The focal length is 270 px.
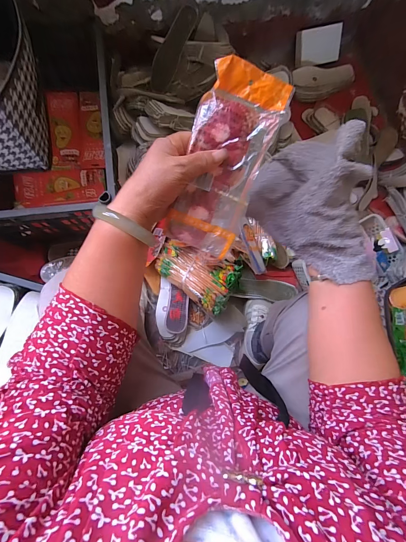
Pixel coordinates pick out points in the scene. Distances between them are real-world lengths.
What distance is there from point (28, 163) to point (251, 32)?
2.754ft

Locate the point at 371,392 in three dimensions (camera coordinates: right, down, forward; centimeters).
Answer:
(18.2, 13.1, 29.0)

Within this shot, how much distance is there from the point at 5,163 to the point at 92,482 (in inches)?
23.10

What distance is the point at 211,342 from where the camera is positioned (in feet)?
2.55

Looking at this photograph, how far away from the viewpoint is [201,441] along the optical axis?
0.24 m

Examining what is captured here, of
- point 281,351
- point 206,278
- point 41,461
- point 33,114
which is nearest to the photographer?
point 41,461

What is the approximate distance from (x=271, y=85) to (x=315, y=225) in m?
0.16

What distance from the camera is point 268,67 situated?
80.6 centimetres

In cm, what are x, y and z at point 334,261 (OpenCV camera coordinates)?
(15.7, -1.2, 31.9)

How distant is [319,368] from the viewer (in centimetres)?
32.8

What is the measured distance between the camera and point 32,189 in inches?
30.21

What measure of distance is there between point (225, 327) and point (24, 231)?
23.67 inches

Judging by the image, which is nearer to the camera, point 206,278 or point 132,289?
point 132,289

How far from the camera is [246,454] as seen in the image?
0.23 m

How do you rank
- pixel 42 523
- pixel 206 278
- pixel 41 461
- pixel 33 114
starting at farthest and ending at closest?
pixel 206 278 > pixel 33 114 > pixel 41 461 > pixel 42 523

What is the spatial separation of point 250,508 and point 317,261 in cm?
25.8

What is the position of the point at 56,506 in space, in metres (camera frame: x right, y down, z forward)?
(-0.101, 0.161, 0.183)

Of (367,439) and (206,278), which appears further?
(206,278)

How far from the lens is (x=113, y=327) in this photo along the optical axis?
0.28 meters

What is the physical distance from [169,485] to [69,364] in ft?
0.48

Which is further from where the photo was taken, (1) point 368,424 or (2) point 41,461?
(1) point 368,424

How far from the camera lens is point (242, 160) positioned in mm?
303

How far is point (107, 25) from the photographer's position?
2.356ft
